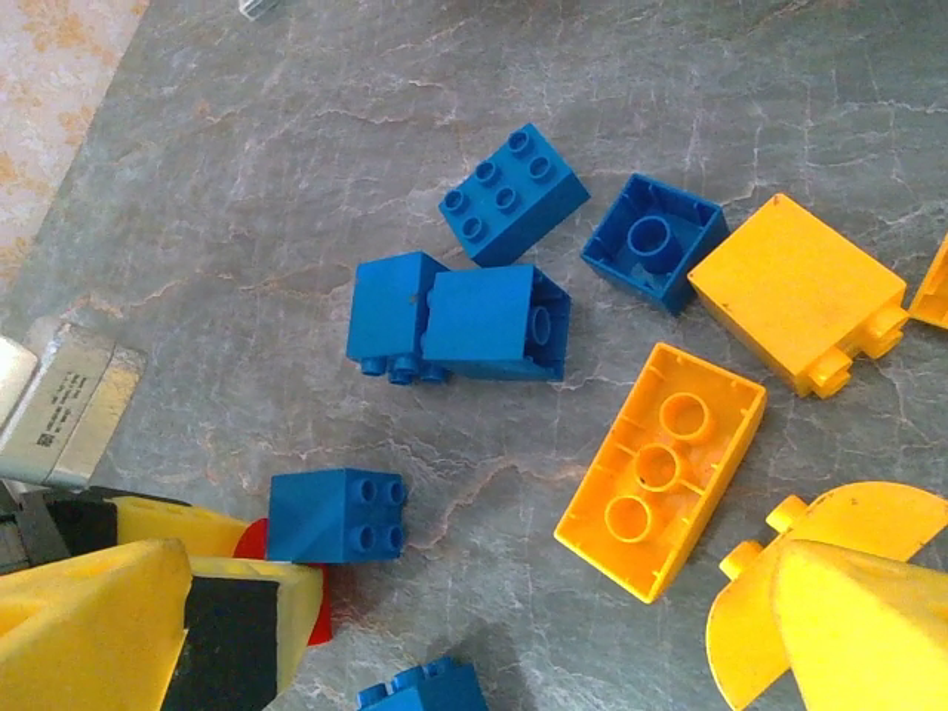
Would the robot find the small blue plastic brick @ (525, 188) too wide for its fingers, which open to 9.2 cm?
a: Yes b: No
b
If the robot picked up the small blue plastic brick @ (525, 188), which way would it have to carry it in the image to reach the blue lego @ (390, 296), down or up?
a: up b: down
b
